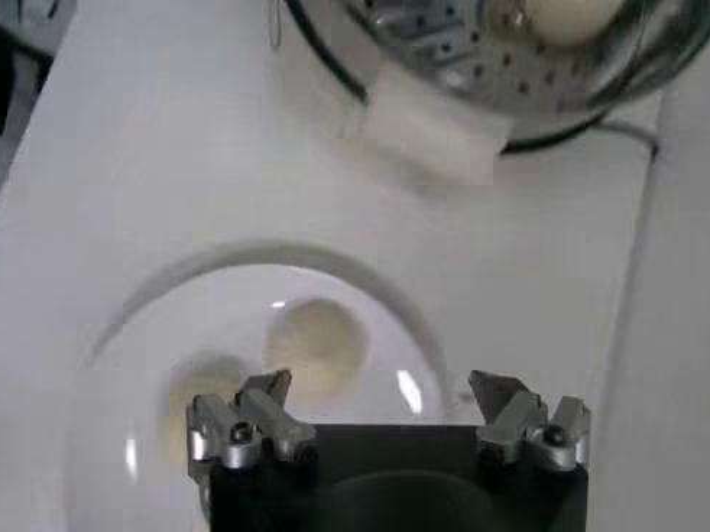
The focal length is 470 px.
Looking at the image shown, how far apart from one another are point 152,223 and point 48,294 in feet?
0.303

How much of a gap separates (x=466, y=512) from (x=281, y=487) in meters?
0.051

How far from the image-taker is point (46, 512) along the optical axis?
34.2cm

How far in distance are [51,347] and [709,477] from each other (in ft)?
1.771

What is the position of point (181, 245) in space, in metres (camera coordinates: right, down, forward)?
(-0.139, -0.017, 0.380)

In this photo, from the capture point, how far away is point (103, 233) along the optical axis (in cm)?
37.1

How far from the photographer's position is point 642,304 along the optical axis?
0.453 meters

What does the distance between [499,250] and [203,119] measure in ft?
0.926

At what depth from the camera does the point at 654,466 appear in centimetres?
43.8

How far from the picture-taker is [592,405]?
432 mm

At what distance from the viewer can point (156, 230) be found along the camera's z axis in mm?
378

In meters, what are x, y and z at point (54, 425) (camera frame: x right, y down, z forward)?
(-0.223, 0.118, 0.350)

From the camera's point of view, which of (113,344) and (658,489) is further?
(658,489)

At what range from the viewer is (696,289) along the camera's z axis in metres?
0.432

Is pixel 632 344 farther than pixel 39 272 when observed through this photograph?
Yes

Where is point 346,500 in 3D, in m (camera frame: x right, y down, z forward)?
(-0.002, 0.063, 0.127)

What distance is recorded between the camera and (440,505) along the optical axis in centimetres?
12.4

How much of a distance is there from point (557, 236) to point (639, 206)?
0.099m

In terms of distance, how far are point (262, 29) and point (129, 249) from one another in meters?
0.220

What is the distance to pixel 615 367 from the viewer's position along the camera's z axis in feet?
1.445

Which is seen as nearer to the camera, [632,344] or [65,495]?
[65,495]
